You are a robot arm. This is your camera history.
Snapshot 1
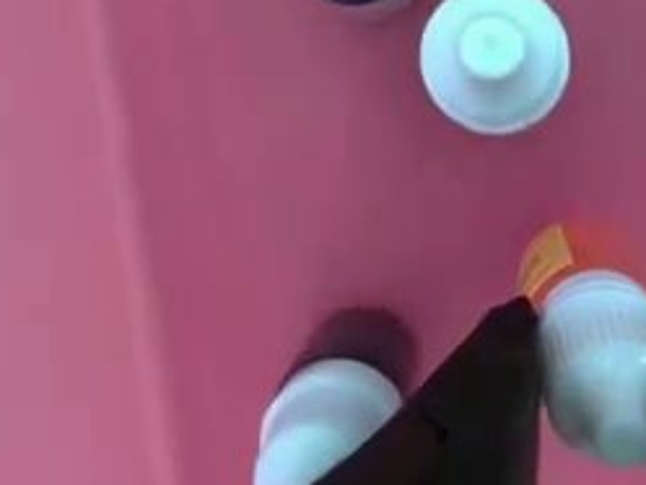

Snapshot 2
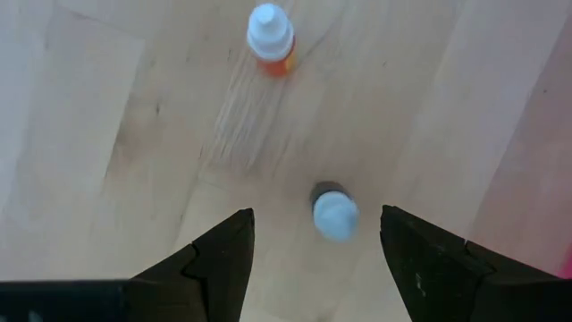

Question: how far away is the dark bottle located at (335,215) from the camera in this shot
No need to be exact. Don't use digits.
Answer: One hundred nine millimetres

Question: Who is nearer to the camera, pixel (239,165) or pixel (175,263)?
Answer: Pixel (175,263)

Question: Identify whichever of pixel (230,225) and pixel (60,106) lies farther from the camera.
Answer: Pixel (60,106)

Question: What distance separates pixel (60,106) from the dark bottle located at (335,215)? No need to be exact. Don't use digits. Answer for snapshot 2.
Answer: One hundred fifty-three millimetres

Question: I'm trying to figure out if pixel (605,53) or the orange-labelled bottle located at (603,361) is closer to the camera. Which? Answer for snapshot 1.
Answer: The orange-labelled bottle located at (603,361)

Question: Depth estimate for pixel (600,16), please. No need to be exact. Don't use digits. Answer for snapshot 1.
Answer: One hundred twenty-six millimetres

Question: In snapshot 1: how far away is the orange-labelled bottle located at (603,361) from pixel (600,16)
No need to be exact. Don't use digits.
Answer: Sixty-seven millimetres

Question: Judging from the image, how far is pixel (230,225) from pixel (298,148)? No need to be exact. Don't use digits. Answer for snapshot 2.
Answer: Seventy millimetres

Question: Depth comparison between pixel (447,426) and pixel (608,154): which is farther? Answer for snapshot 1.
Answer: Pixel (608,154)

